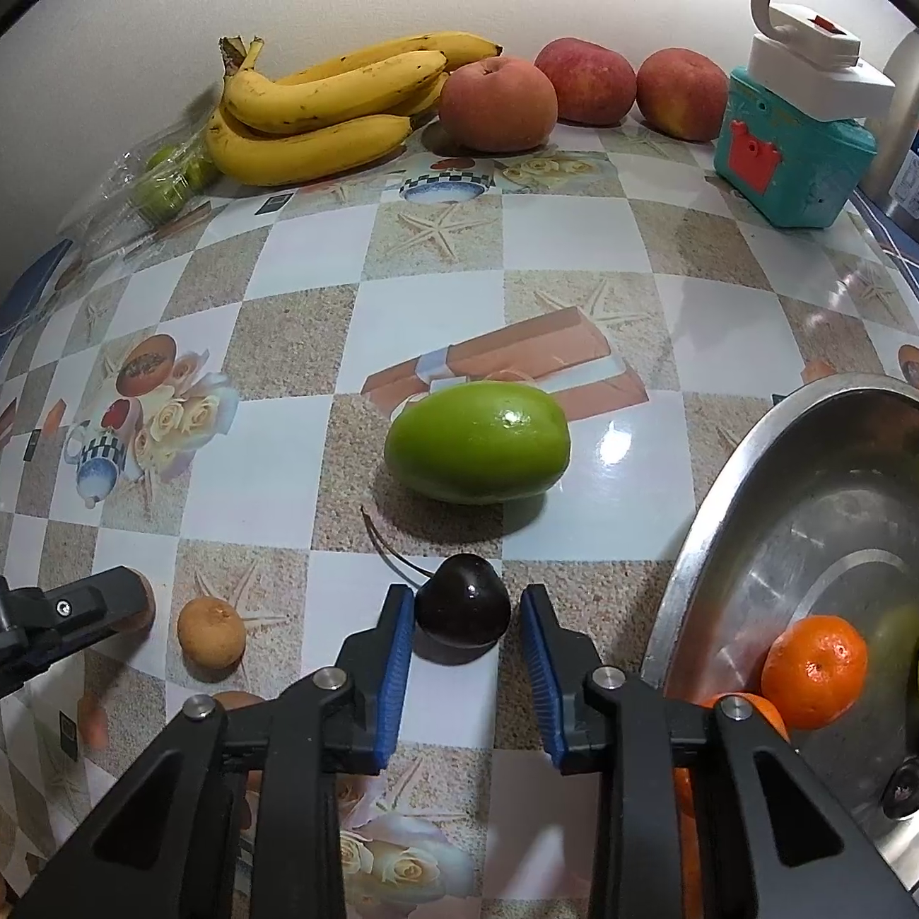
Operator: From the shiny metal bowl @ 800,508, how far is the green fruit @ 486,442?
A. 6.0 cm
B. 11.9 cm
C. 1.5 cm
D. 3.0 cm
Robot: B.
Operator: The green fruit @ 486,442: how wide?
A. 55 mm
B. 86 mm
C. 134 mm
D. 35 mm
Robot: D.
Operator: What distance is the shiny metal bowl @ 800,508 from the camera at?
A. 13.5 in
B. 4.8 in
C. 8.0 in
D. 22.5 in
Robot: B.
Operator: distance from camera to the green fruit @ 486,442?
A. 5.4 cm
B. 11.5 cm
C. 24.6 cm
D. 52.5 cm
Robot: B.
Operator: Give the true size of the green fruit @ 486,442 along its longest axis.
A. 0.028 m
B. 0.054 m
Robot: B.
